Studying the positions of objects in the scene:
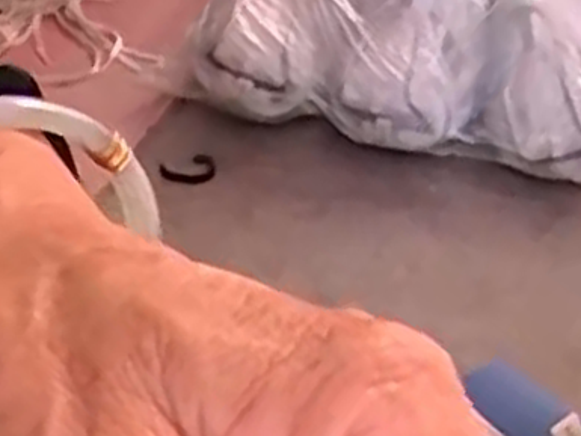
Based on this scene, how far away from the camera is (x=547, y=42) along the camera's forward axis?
1108 millimetres

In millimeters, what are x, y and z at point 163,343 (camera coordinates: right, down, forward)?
(-16, 16, 142)

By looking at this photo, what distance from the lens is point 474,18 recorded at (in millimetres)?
1116

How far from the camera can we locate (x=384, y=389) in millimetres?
138

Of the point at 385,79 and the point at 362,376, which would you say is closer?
the point at 362,376

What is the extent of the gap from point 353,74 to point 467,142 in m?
0.138

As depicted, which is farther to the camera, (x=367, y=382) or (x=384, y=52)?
(x=384, y=52)

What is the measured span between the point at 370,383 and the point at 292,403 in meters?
0.010

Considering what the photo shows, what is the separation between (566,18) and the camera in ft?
3.633

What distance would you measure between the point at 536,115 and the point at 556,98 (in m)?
0.029

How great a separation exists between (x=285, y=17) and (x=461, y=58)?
193mm

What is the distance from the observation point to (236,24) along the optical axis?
1.132 metres

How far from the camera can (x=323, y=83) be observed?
1115 mm

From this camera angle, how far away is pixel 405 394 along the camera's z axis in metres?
0.139

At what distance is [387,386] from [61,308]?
4.7 centimetres

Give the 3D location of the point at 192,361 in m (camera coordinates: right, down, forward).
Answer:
(-0.012, 0.018, 0.141)

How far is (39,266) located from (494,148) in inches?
38.84

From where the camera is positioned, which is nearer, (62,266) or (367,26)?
(62,266)

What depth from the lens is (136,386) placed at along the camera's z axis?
0.140 meters

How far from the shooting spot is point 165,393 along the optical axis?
0.140 meters

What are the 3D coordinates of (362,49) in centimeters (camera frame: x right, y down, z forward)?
(7.5, -17.6, 111.0)
